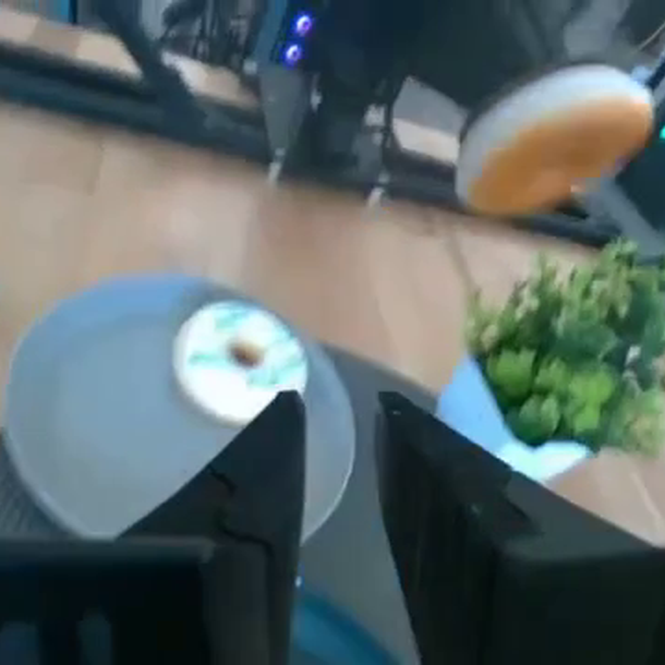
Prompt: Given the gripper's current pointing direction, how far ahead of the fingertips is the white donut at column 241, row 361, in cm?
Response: Around 24.4 cm to go.

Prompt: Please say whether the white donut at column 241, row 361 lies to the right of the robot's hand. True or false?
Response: False

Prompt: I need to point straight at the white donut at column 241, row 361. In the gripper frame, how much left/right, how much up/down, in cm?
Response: You'd move 3.2 cm left and 9.0 cm down.

